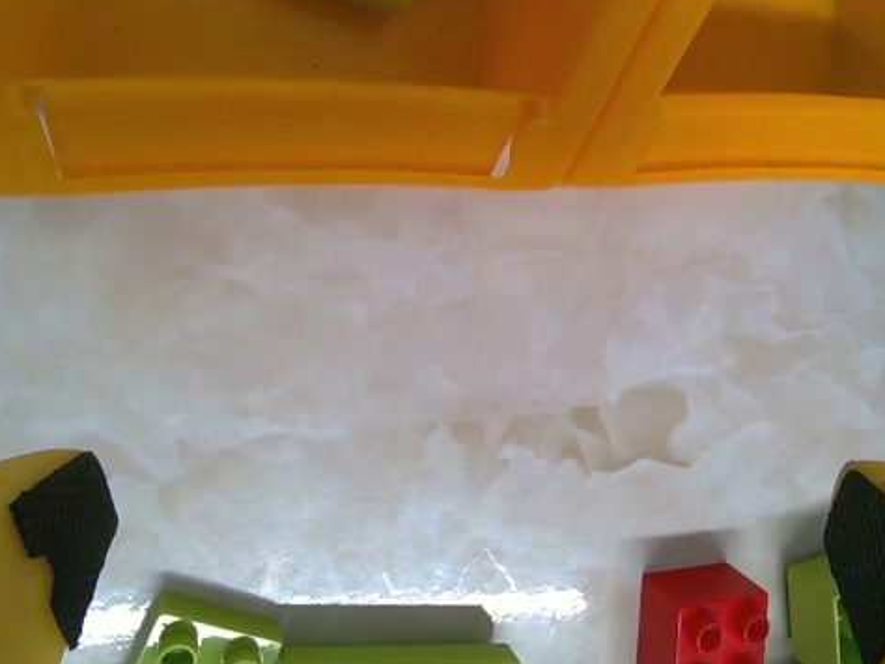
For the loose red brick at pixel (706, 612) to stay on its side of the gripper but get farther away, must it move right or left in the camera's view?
right
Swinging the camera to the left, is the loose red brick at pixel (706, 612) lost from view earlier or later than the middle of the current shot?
earlier
